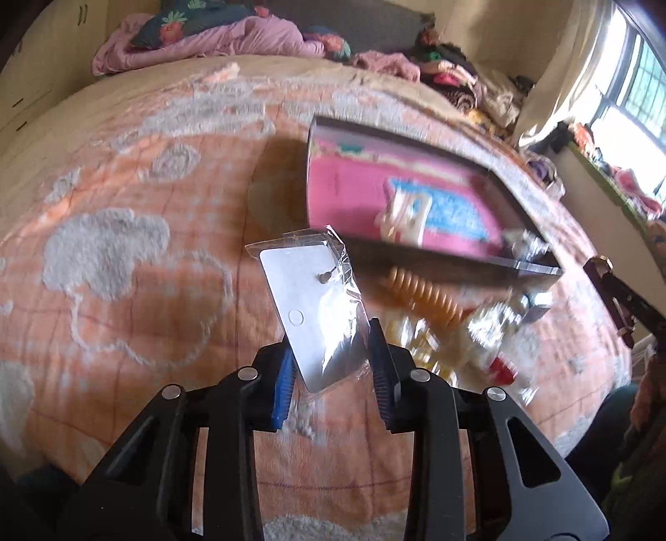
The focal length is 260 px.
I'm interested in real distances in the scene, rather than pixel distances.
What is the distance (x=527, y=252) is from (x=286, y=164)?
0.287 meters

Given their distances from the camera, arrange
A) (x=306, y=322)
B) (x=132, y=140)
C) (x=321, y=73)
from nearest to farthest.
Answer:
(x=306, y=322) < (x=132, y=140) < (x=321, y=73)

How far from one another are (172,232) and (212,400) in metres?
0.152

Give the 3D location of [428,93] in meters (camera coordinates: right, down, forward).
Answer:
(0.475, -0.856, 1.000)

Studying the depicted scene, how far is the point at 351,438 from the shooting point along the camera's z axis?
12.1 cm

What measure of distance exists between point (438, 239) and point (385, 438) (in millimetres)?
184

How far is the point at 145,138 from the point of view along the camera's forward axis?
23.3 cm

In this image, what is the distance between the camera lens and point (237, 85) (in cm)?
44.9

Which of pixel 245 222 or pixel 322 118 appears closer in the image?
pixel 245 222

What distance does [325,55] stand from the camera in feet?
3.551

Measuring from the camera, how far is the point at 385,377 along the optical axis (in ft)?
0.256

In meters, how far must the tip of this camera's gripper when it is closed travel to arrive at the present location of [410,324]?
0.069

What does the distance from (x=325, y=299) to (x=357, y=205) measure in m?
0.152

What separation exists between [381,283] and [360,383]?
0.246 feet

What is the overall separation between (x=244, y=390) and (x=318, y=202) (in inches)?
7.35

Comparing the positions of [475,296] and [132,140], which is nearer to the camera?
[475,296]

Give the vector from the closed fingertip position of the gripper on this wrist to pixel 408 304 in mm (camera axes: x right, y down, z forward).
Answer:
(54, -8, 42)

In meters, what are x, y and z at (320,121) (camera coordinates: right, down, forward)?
(-0.015, -0.189, 0.299)

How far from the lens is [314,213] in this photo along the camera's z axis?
0.219 m

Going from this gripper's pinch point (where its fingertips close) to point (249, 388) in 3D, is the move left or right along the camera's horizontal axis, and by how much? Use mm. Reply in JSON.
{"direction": "left", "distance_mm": 25}

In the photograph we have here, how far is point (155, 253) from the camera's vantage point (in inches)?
6.06

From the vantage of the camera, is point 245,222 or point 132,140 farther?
point 132,140

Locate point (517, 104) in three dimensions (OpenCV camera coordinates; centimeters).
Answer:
(127.2, -110.7, 115.5)

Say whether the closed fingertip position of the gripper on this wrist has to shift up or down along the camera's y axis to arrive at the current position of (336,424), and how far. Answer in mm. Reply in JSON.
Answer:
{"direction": "down", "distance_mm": 54}

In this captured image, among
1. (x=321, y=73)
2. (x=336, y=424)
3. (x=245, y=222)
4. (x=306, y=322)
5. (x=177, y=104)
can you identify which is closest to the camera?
(x=306, y=322)

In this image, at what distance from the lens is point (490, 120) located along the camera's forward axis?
4.234 feet

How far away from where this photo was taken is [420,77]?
4.362ft
